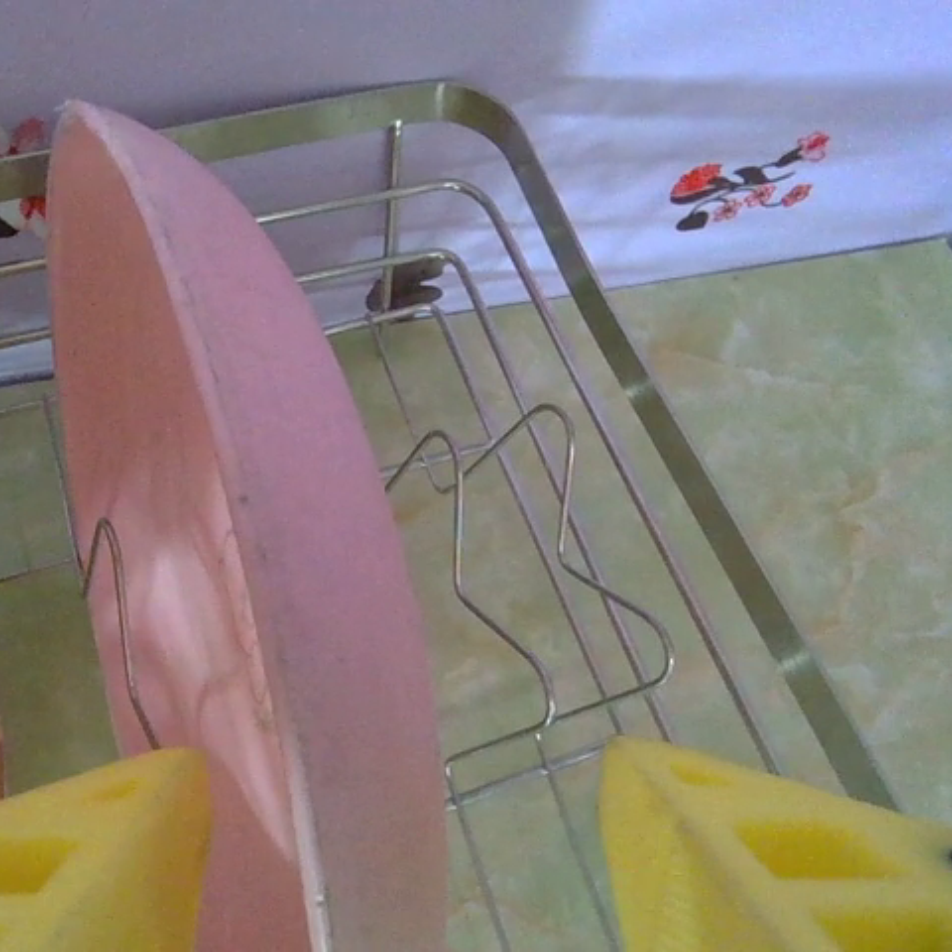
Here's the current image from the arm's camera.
In the gripper's forward direction, the gap from the tips to the dish rack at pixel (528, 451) measures 21.4 cm.
With the gripper as reference, the dish rack sits to the right.
